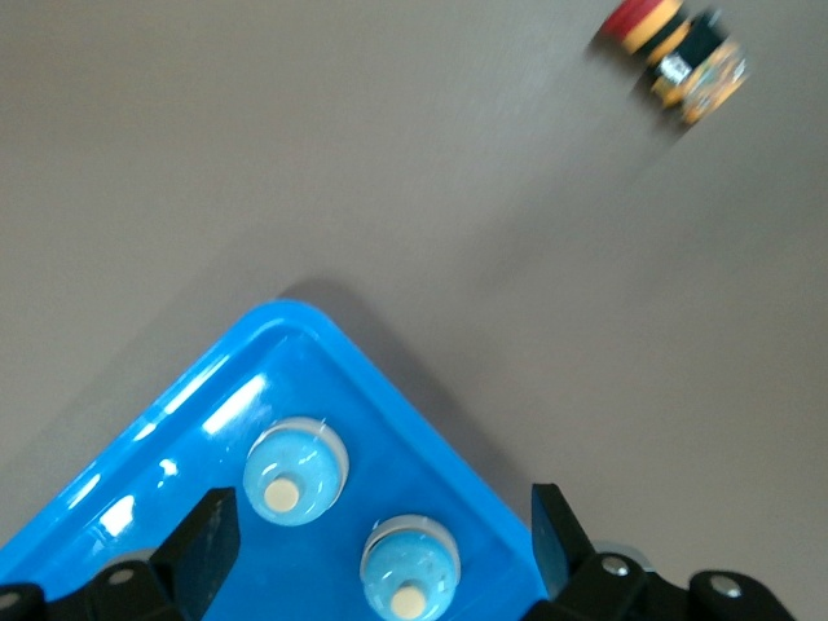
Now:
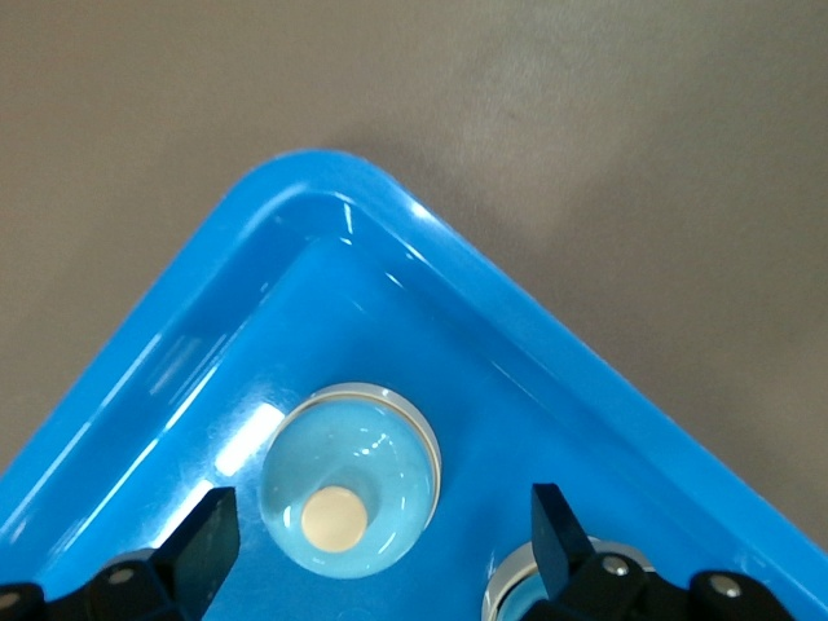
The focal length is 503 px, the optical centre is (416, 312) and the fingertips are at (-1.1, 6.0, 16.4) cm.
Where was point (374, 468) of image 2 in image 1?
[305, 470]
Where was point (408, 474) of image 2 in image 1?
[324, 474]
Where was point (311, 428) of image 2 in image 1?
[275, 445]
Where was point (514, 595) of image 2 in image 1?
[384, 540]
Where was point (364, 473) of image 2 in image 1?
[300, 473]
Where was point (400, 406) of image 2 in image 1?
[327, 435]
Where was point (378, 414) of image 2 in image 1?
[312, 441]
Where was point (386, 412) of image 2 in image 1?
[317, 440]
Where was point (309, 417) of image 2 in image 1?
[274, 439]
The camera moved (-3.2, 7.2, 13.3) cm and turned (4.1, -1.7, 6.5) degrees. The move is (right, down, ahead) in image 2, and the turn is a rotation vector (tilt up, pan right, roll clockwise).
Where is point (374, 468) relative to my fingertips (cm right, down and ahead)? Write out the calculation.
In image 1: (305, 470)
Lens distortion: small
Corrected for the turn = (305, 470) rotated by (-4.1, 1.7, -6.5) degrees = (339, 521)
Shift in y = 521 - 468 = 53 px
Pixels from centre = 521 - 312 = 209 px
Depth = (focal length · move down - pixels from centre · move ahead) / shift = (503 · 7.2 - 209 · 13.3) / 53 = (3621.6 - 2779.7) / 53 = 841.9 / 53 = 15.9 cm
Right of the camera = (x - centre x) · depth / focal length = (374 - 416) · 15.9 / 503 = -1.3 cm
Down from the camera = (y - centre y) · depth / focal length = (468 - 312) · 15.9 / 503 = 4.9 cm
Offset = (right, down, depth) - fingertips = (-1.3, 4.9, 15.9) - (-1.1, 6.0, 16.4) = (-0.2, -1.1, -0.5) cm
Between the fingers? maybe
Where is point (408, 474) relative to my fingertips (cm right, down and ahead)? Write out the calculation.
In image 1: (324, 474)
Lens distortion: small
Corrected for the turn = (324, 474) rotated by (-4.1, 1.7, -6.5) degrees = (358, 523)
Shift in x = 358 - 408 = -50 px
Pixels from centre = 358 - 416 = -58 px
Depth = (focal length · move right - pixels from centre · move ahead) / shift = (503 · (-3.2) - (-58) · 13.3) / (-50) = (-1609.6 - (-771.4)) / (-50) = -838.2 / (-50) = 16.8 cm
Right of the camera = (x - centre x) · depth / focal length = (408 - 416) · 16.8 / 503 = -0.3 cm
Down from the camera = (y - centre y) · depth / focal length = (474 - 312) · 16.8 / 503 = 5.4 cm
Offset = (right, down, depth) - fingertips = (-0.3, 5.4, 16.8) - (-1.1, 6.0, 16.4) = (0.8, -0.6, 0.4) cm
Between the fingers? yes
